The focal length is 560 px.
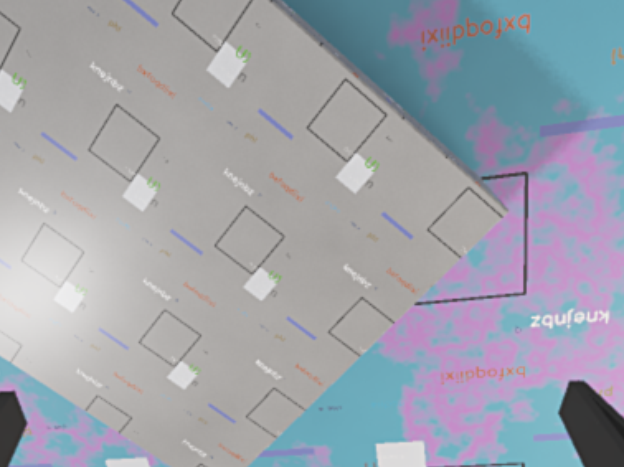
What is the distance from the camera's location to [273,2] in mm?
190

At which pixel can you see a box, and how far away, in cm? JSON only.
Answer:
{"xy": [108, 159], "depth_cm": 21.1}

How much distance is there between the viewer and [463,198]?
0.205 metres

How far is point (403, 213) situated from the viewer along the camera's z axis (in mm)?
209

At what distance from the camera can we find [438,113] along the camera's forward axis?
251 millimetres

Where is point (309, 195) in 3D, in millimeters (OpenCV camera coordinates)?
(-1, -14, 209)

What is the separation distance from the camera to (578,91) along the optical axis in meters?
0.244

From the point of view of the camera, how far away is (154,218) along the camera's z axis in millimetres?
217

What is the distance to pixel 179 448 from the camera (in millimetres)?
252

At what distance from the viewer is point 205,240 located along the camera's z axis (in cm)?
21.8
